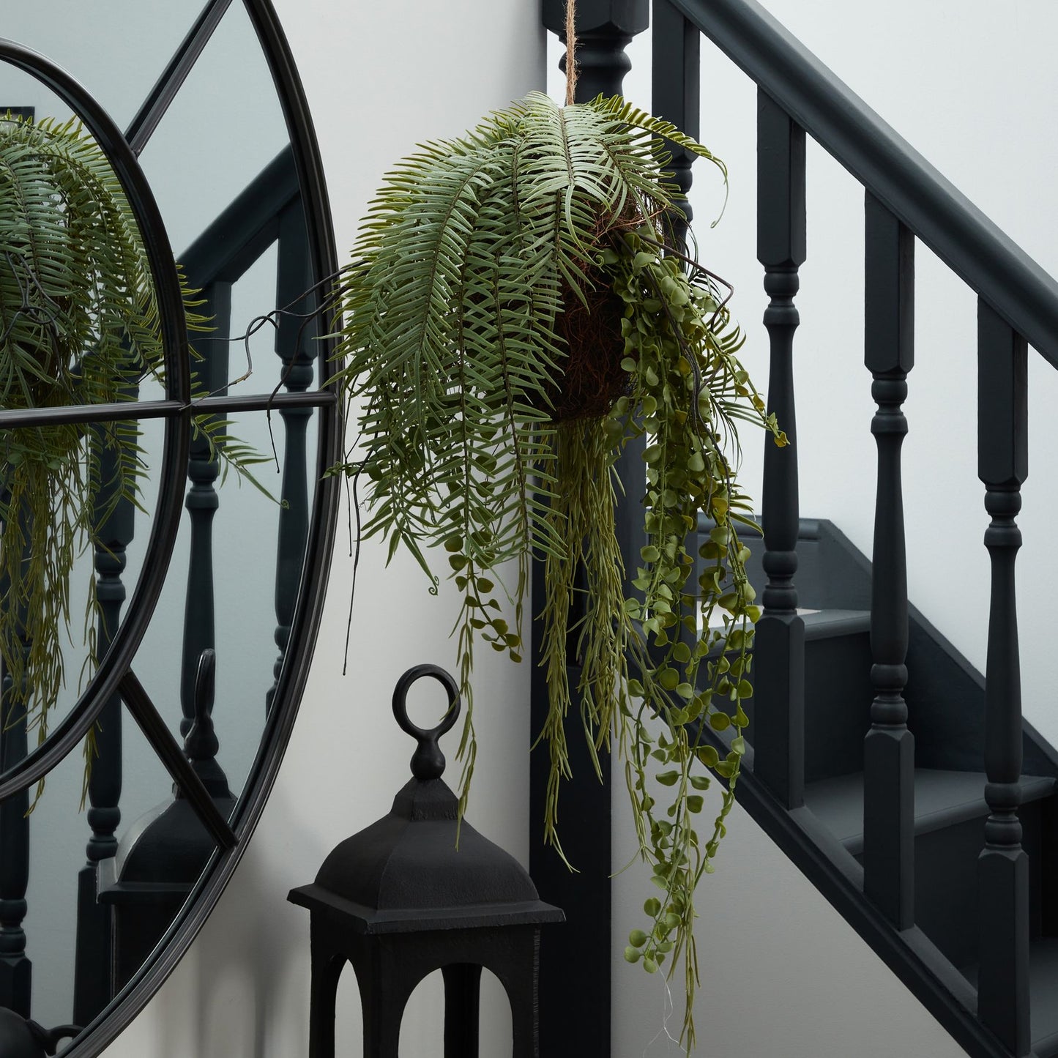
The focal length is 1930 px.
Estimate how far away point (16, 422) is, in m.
1.602
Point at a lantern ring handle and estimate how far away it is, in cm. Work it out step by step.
Location: (430, 735)
Endpoints: (425, 665), (427, 780)
Size in pixels = √((427 − 425)² + (780 − 665)²) = 115 px
Actual size ≈ 10.9 cm
Distance = focal length × actual size / size in pixels = 1930 × 10.9 / 115 = 182.9 cm
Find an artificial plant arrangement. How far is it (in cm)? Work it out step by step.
Location: (539, 435)
Endpoints: (487, 124), (687, 1042)
Size in pixels = √((687 − 487)² + (1042 − 124)²) = 940 px
Actual size ≈ 76.3 cm
Distance = focal length × actual size / size in pixels = 1930 × 76.3 / 940 = 156.7 cm
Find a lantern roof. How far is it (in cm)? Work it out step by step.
Location: (425, 854)
Endpoints: (409, 670), (428, 928)
Size in pixels = √((428 − 409)² + (928 − 670)²) = 259 px
Actual size ≈ 24.1 cm
Distance = focal length × actual size / size in pixels = 1930 × 24.1 / 259 = 179.6 cm
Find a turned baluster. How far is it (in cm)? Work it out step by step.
Location: (889, 573)
Endpoints: (869, 192), (900, 928)
Size in pixels = √((900 − 869)² + (928 − 192)²) = 737 px
Actual size ≈ 79.4 cm
Distance = focal length × actual size / size in pixels = 1930 × 79.4 / 737 = 207.9 cm
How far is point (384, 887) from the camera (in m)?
1.759
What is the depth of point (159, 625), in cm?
177.0
